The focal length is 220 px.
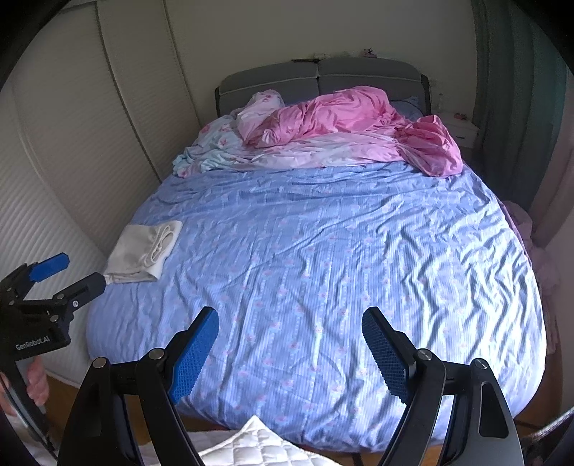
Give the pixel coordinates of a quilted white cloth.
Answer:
(258,445)

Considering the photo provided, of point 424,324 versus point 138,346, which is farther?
point 138,346

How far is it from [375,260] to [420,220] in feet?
0.70

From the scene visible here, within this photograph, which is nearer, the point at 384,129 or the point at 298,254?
the point at 298,254

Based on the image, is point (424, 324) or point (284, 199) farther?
point (284, 199)

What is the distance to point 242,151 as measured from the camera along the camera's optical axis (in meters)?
0.98

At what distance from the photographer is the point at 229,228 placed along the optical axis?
699mm

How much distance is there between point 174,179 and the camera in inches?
42.12

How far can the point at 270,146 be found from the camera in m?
0.90

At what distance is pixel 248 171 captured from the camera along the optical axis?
87.5 centimetres

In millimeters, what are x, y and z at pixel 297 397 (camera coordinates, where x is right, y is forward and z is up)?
(15, 381, -313)

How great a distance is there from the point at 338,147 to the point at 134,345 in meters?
1.00

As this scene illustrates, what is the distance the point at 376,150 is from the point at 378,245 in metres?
0.43

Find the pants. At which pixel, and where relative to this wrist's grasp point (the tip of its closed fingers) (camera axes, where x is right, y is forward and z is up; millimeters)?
(144,251), offset (-505, 514, 19)

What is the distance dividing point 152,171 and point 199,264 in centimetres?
144.4

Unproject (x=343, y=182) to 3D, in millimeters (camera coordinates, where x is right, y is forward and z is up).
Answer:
(184, 732, 223)

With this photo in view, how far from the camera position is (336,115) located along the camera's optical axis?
841 mm

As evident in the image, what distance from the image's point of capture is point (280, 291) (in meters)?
0.53

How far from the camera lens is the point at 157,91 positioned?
4.420 ft
